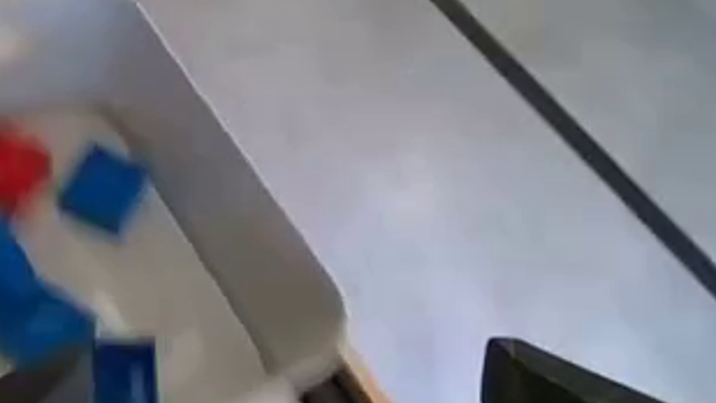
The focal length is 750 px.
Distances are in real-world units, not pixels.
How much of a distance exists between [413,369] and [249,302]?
1014mm

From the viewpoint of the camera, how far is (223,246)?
32.3cm

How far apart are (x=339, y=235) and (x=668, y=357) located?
25.37 inches

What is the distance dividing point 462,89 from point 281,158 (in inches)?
18.31

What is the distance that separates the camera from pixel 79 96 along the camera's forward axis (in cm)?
34.9

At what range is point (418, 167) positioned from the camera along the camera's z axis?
5.034ft

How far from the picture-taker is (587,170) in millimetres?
1681

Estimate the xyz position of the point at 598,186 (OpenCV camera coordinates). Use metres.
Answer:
(0.479, -0.027, 1.667)

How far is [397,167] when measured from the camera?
1.52 metres

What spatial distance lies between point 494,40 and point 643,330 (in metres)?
0.71

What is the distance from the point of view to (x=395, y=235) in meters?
1.43

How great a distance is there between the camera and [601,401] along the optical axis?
0.285 feet

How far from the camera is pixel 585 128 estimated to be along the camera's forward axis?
1754mm

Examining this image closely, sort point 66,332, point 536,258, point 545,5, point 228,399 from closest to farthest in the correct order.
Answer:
point 66,332
point 228,399
point 536,258
point 545,5

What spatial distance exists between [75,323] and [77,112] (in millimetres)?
118

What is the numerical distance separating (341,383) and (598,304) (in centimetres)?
126.1

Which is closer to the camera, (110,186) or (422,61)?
(110,186)

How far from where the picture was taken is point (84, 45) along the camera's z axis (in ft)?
1.08

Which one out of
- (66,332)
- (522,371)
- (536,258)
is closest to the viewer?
(522,371)

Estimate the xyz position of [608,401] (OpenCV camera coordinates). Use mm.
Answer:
(27, 22, 87)

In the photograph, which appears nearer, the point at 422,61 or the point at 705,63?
the point at 422,61

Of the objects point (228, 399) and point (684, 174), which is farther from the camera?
point (684, 174)

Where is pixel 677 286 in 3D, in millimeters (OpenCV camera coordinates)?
(606, 169, 1593)
